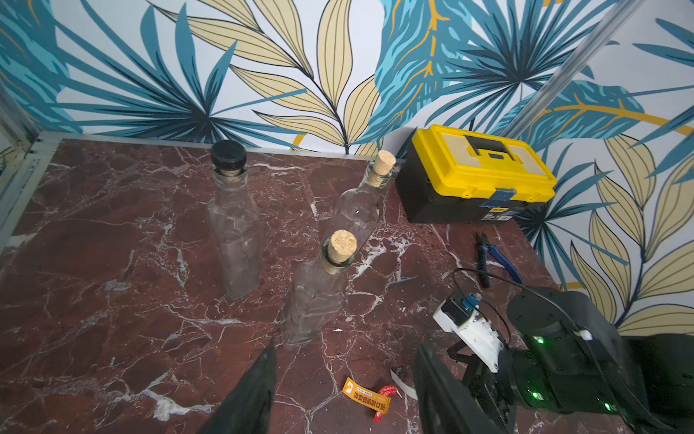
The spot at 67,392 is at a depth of 11.5 inches.
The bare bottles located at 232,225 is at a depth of 10.2 inches.
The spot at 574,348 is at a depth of 9.2 inches.
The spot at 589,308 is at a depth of 9.2 inches.
